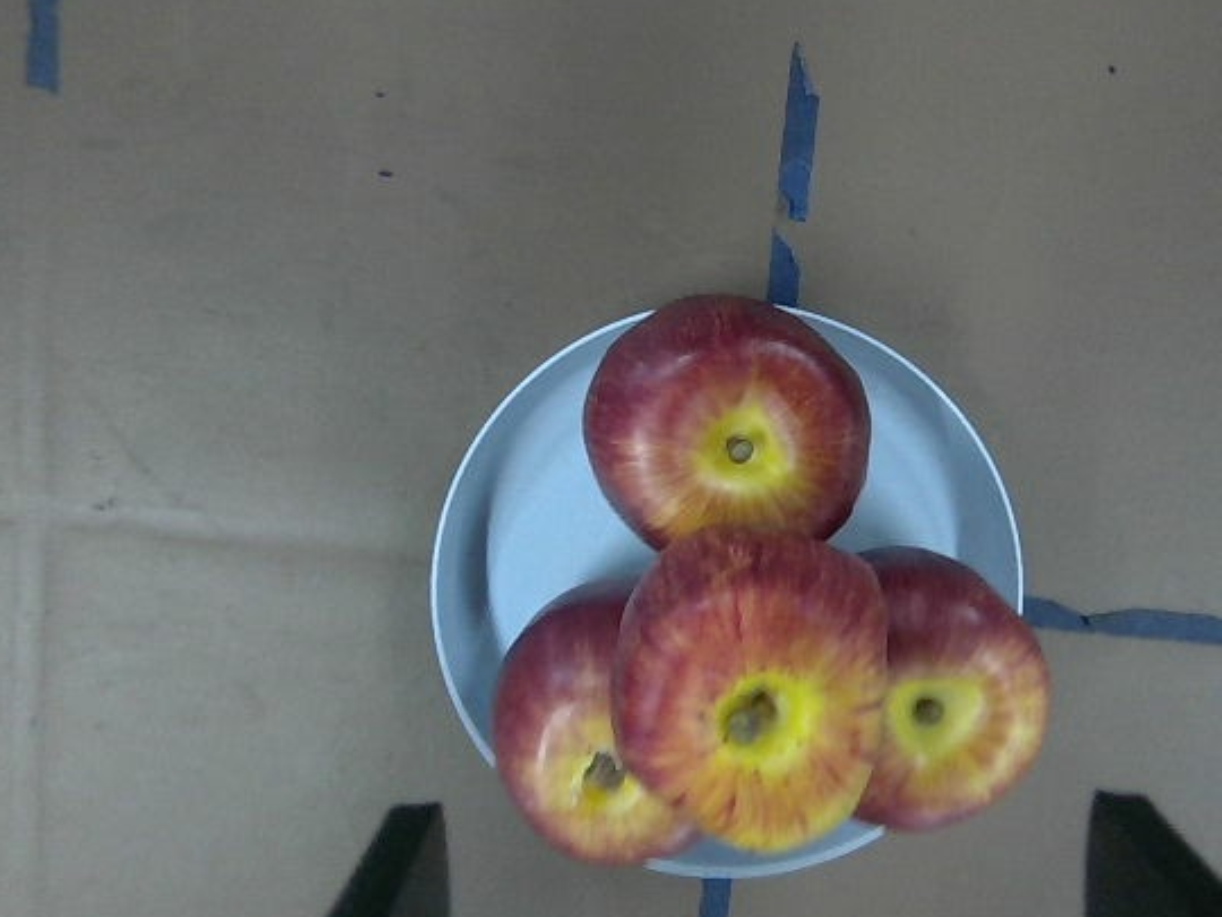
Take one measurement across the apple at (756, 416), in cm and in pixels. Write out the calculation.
Physical span ≈ 7.5 cm
Endpoints: (582, 426), (867, 410)
Span in pixels = √((867 - 582)² + (426 - 410)²) = 285 px
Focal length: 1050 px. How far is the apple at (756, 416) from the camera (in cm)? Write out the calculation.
Depth = focal length · physical span / span in pixels = 1050 · 7.5 / 285 = 27.6 cm
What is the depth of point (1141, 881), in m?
0.128
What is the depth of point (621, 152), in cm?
32.7
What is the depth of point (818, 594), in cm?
21.6
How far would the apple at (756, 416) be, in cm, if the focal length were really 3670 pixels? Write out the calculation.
Depth = focal length · physical span / span in pixels = 3670 · 7.5 / 285 = 96.6 cm
